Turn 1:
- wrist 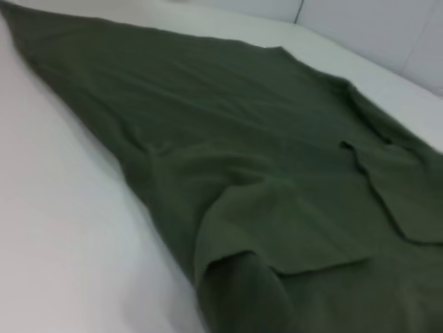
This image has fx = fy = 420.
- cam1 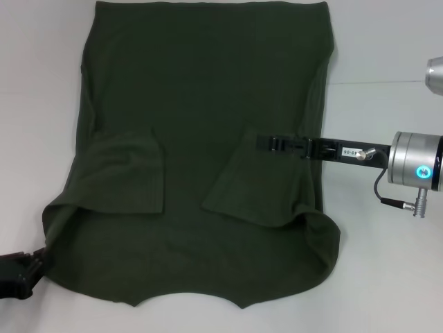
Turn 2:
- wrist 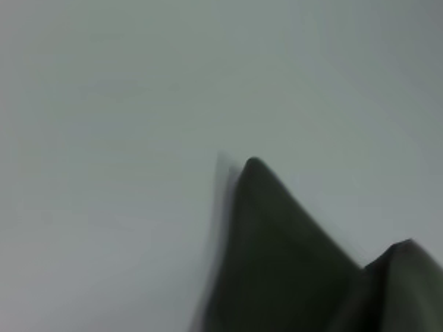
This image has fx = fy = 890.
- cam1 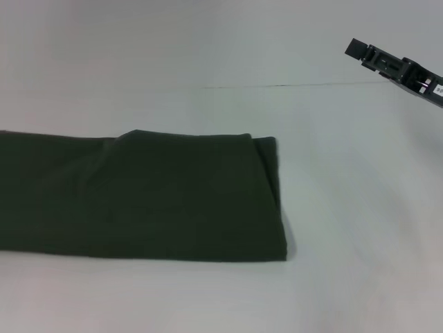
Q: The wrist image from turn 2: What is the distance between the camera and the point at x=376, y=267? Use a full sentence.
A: The distance from the camera to the point at x=376, y=267 is 423 millimetres.
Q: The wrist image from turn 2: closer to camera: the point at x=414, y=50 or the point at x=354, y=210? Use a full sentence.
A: Of the point at x=414, y=50 and the point at x=354, y=210, the lower depth value goes to the point at x=354, y=210.
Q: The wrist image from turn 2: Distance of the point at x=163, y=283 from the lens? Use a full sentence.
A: Measured from the camera, the point at x=163, y=283 is 379 millimetres away.
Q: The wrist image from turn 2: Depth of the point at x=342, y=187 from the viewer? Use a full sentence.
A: The point at x=342, y=187 has a depth from the camera of 437 millimetres.
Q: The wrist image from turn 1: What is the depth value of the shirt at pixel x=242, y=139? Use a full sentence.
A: The distance between the lens and the shirt at pixel x=242, y=139 is 444 millimetres.
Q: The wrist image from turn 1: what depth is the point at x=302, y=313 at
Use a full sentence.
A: The z-distance from the camera to the point at x=302, y=313 is 256 millimetres.
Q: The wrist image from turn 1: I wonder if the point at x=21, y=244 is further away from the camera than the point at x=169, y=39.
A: no
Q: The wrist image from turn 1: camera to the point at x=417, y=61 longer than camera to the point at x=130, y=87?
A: yes
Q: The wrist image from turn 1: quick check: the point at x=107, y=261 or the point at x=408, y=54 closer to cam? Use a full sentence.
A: The point at x=107, y=261 and the point at x=408, y=54 differ in depth, and the closer of them is the point at x=107, y=261.
